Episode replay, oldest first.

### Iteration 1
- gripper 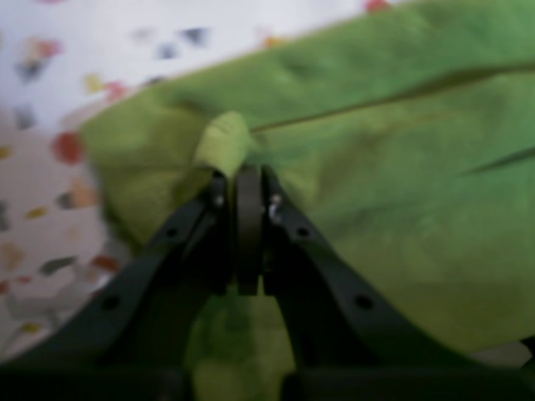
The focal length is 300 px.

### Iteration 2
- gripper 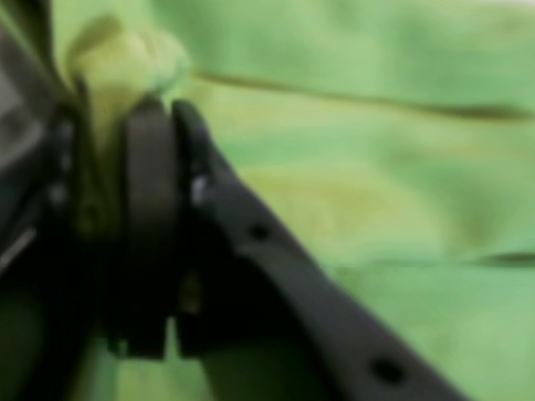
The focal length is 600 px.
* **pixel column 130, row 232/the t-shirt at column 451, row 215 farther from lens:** t-shirt at column 451, row 215
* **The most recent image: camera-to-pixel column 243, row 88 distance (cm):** 13.8
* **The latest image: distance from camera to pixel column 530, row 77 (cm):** 17.9
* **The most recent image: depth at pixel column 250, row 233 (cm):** 8.7
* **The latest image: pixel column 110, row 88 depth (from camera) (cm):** 10.5
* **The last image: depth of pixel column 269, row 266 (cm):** 8.0
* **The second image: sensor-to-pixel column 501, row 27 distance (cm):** 17.2
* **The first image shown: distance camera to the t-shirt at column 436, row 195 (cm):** 13.5
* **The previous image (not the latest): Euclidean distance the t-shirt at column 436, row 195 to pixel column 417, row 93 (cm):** 4.3
